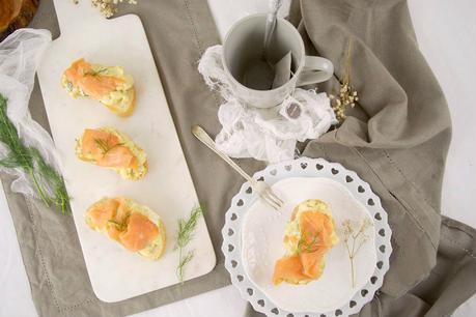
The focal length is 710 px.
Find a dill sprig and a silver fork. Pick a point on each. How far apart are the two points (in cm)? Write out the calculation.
Dill sprig: at (186, 239), depth ≈ 83.1 cm
Silver fork: at (253, 182), depth ≈ 81.1 cm
Gap across the image ≈ 10.3 cm
Depth gap = 83.1 - 81.1 = 2.0 cm
Distance = √(gap across the image² + depth gap²) = √(10.3² + 2.0²) = 10.5 cm
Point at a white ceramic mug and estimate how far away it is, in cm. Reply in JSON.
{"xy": [279, 46], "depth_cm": 78.8}
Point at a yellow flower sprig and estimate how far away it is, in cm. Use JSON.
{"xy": [344, 90], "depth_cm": 83.2}
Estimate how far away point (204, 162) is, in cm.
85.4
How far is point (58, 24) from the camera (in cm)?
88.5
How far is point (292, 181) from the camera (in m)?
0.813
